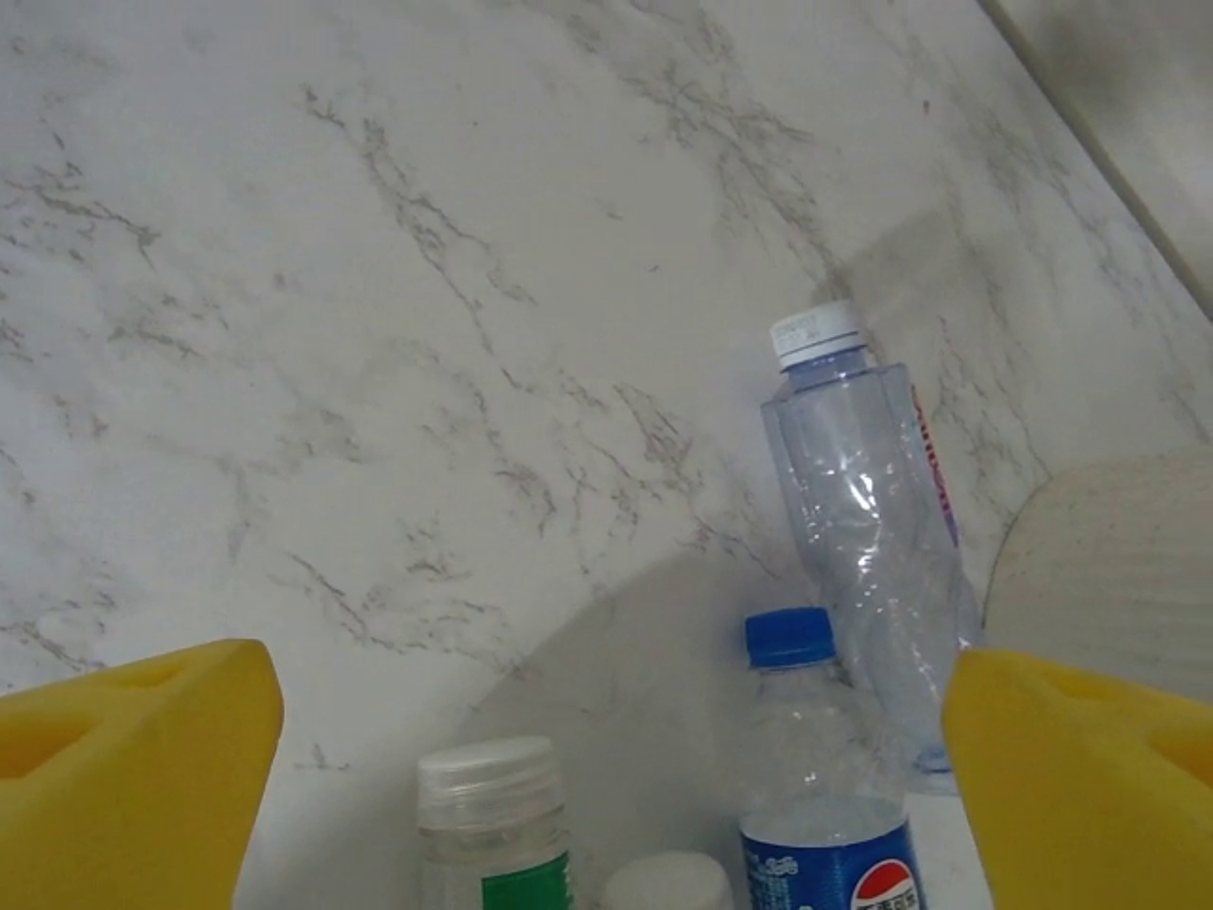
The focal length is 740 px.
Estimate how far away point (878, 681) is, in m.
0.269
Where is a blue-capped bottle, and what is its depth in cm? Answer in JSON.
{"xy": [827, 844], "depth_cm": 22.7}
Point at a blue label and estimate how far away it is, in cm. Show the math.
Location: (874, 873)
Opposite edges: (750, 879), (916, 867)
Size in pixels = sqrt((916 - 750)^2 + (879 - 867)^2) = 166 px
Actual size ≈ 5.2 cm
Distance from the camera = focal length * actual size / size in pixels = 740 * 5.2 / 166 = 23.2 cm
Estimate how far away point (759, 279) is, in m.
0.309
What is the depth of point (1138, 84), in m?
0.434
